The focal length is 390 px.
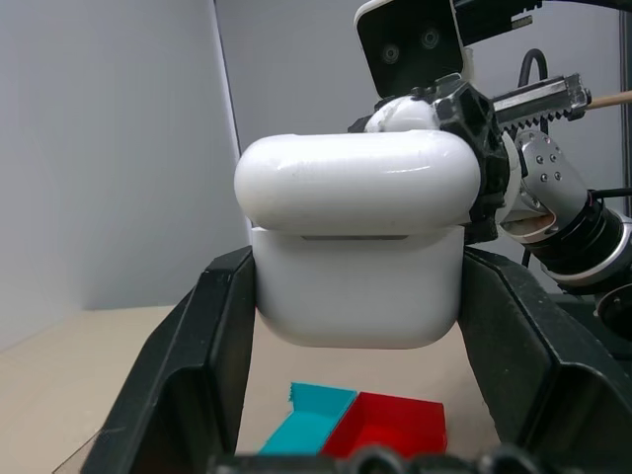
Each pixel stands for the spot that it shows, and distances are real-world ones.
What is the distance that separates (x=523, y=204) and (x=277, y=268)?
8.56 inches

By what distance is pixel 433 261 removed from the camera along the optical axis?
0.086m

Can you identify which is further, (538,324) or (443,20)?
(443,20)

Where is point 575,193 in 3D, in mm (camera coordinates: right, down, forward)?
(170, -30, 252)

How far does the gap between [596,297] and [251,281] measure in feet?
0.974

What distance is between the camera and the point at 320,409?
0.361 metres

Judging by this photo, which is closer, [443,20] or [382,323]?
[382,323]

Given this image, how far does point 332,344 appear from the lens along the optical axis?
94 millimetres

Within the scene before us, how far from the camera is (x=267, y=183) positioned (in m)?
0.074

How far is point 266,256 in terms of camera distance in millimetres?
91

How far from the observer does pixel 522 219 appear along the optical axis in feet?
0.875

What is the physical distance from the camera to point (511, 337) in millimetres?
68

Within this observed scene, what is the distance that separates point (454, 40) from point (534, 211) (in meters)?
0.139

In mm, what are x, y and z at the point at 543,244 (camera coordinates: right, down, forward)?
(161, 4, 272)

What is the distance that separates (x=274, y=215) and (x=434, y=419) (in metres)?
0.294

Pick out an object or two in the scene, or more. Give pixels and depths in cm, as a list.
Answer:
- white case (357, 253): 8.8 cm

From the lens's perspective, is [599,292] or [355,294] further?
[599,292]

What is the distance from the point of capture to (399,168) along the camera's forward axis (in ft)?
0.237
